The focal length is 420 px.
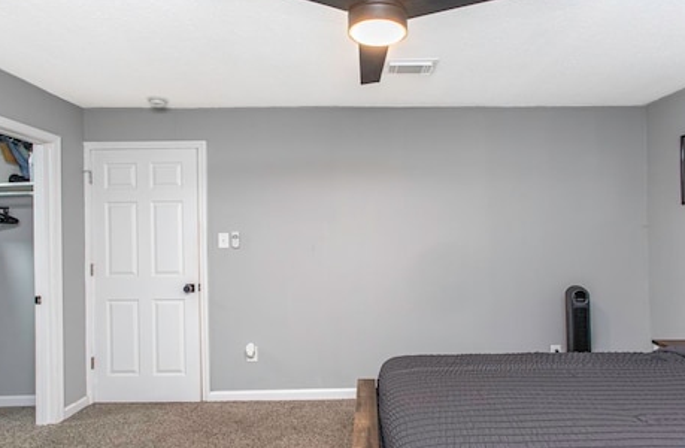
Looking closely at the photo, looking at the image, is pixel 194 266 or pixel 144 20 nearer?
pixel 144 20

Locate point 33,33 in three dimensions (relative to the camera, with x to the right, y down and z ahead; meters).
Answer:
(-1.62, -0.99, 2.35)

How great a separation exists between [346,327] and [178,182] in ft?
5.99

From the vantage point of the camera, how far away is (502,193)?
3.42 m

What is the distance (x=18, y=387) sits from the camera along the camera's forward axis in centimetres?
344

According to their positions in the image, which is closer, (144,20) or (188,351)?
(144,20)

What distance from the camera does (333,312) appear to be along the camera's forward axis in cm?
341

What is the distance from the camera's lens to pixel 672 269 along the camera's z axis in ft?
10.1

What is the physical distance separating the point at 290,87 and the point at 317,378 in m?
2.28

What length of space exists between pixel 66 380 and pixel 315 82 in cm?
289

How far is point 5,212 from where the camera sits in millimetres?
3472

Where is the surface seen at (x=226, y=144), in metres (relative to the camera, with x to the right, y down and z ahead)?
(-0.95, -0.65, 3.53)

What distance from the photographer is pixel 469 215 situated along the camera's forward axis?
11.2 feet

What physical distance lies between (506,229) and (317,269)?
1.62 m

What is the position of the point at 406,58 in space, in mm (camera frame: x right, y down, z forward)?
(400, -1000, 2578)

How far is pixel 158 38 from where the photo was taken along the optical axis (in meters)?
2.36

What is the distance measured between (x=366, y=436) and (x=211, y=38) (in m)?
2.15

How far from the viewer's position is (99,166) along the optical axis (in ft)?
11.7

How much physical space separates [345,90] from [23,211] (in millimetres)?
2762

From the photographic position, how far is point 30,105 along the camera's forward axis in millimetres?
3031
